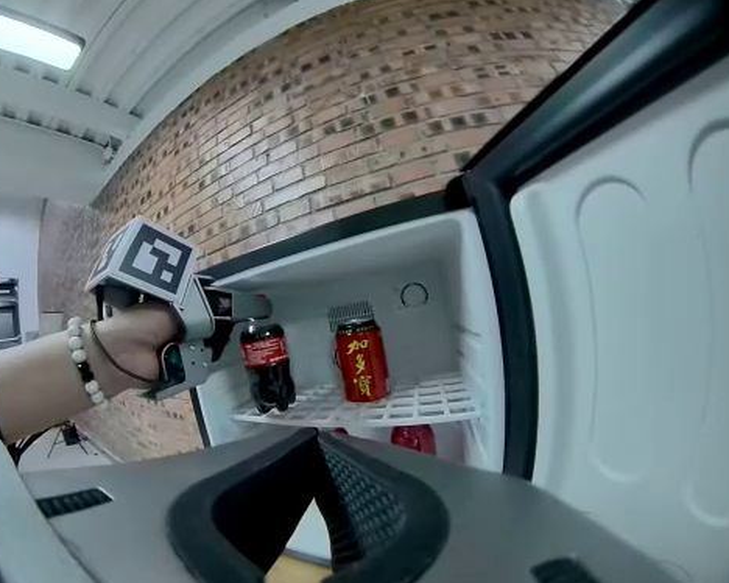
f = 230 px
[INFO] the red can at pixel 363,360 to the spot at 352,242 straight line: 15.3 centimetres
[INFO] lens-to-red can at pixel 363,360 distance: 29.4 centimetres
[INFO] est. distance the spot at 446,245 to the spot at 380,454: 22.5 centimetres
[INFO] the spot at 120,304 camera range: 15.6 centimetres
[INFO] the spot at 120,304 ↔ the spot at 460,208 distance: 33.5 centimetres
